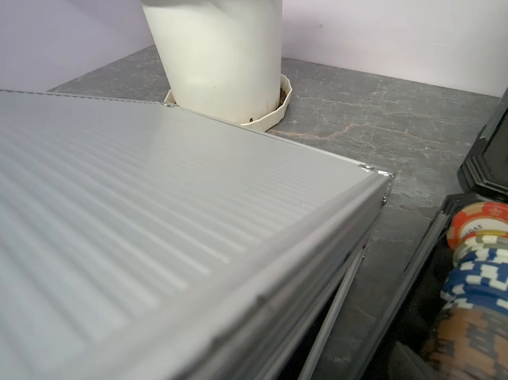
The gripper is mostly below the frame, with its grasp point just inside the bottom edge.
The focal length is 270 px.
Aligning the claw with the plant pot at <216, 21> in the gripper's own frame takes 33 mm left and 119 mm up.
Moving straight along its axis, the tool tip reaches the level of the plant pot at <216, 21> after 202 mm.
